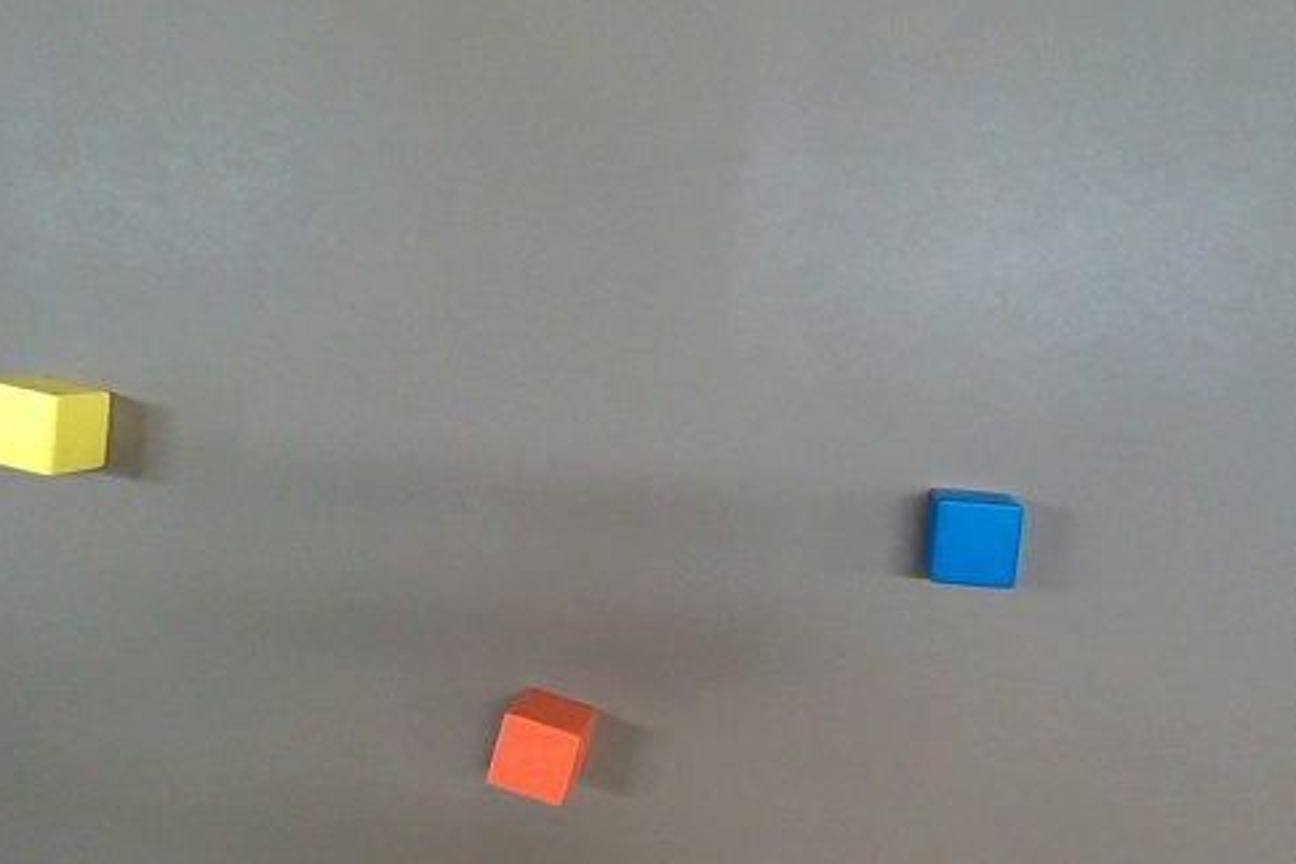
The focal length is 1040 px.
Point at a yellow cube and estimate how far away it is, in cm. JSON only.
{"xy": [38, 428], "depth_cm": 60.8}
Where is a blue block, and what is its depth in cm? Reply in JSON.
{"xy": [974, 524], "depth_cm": 59.3}
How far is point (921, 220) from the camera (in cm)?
60.8
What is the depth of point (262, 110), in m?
0.614
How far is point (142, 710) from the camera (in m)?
0.696
